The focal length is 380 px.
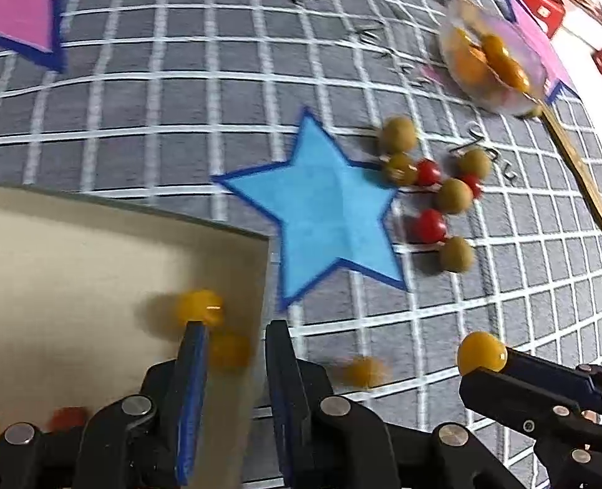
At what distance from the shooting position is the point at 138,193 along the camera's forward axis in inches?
8.22

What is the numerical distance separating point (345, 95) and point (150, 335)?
215 mm

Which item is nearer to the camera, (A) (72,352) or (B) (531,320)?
(A) (72,352)

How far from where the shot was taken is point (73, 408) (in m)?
0.16

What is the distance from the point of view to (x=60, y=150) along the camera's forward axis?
20.0 cm

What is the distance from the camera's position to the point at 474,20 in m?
0.33

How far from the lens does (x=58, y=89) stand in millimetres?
209

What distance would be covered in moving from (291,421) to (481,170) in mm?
257

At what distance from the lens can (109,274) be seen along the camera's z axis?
0.19 m

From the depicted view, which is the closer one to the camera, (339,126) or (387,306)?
(387,306)

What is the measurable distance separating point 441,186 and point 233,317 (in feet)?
0.54

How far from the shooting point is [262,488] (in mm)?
183

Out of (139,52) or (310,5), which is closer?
(139,52)

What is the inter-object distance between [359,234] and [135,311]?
142 millimetres

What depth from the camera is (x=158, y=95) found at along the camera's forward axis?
0.23 meters

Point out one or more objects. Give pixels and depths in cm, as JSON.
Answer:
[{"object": "cream square tray", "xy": [15, 257], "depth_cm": 17.4}]

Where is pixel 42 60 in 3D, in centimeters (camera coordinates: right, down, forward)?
(-18.5, -13.7, 21.1)

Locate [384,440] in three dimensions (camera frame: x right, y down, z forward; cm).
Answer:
(1.8, 3.9, 7.0)
